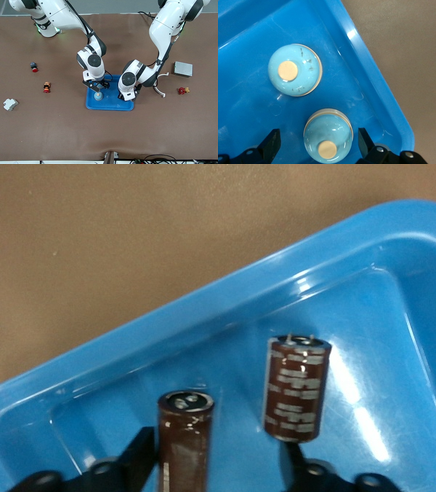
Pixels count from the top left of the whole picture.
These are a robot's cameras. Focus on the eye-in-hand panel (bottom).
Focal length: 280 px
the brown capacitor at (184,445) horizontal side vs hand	left
